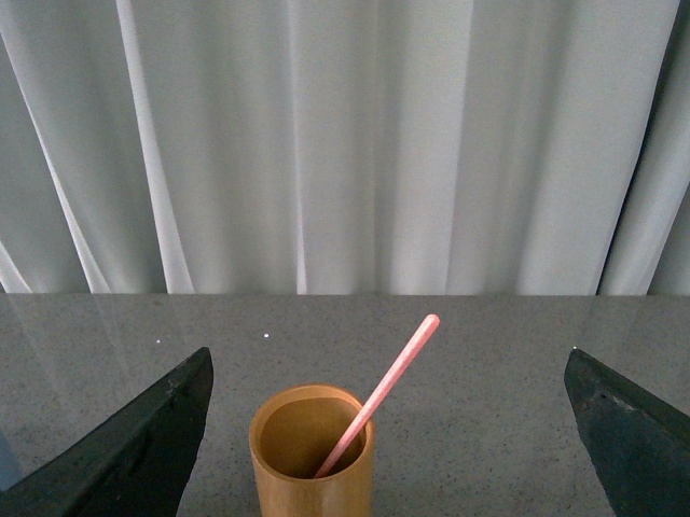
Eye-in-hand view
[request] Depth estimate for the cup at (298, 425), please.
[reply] 317mm
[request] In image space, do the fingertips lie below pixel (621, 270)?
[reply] Yes
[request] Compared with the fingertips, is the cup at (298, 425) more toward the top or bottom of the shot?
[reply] Bottom
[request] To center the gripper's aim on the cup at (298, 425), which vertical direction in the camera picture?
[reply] Down
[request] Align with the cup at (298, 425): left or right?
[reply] Left
